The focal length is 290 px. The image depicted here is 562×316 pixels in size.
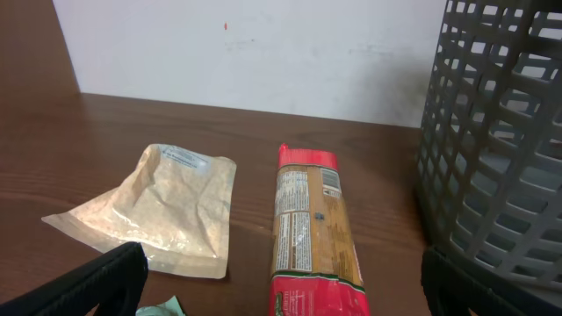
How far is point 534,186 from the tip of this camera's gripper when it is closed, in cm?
19.7

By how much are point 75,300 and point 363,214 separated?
0.337m

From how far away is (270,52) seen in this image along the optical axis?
56.8 centimetres

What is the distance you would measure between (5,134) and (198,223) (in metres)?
0.432

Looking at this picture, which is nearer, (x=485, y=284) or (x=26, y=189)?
(x=485, y=284)

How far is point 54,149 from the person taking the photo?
1.482 feet

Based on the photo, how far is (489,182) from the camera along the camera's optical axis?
230mm

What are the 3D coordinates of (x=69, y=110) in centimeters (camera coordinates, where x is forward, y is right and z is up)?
(58.4, -44.2, 10.1)

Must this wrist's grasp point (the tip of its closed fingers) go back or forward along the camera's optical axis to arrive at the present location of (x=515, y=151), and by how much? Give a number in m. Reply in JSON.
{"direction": "forward", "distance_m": 0.097}

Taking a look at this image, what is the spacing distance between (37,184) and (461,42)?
1.794 ft

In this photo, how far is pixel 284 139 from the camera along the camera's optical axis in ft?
1.731

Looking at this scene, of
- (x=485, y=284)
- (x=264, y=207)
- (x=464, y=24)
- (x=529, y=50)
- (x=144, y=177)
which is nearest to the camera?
(x=485, y=284)

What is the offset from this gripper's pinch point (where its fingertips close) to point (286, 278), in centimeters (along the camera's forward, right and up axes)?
(14.3, 0.4, -6.7)

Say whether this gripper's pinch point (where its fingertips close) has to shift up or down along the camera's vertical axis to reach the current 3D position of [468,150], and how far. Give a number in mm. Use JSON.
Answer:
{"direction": "up", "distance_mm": 41}

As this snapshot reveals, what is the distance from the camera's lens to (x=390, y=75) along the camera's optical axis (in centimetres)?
55.7

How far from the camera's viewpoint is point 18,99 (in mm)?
554

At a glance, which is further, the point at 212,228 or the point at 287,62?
the point at 287,62

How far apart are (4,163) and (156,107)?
0.271 metres

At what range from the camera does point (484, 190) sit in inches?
8.95

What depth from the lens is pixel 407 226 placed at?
1.149 ft

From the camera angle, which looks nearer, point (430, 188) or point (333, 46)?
point (430, 188)

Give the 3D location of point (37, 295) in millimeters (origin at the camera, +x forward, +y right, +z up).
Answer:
(61, -54, -30)

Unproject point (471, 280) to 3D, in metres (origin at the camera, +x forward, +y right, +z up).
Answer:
(0.068, 0.046, -0.029)

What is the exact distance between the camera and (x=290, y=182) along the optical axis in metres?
0.363

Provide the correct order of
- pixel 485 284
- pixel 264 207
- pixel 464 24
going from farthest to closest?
pixel 264 207, pixel 464 24, pixel 485 284

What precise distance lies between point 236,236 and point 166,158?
0.435 ft

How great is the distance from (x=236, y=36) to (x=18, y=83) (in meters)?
0.433
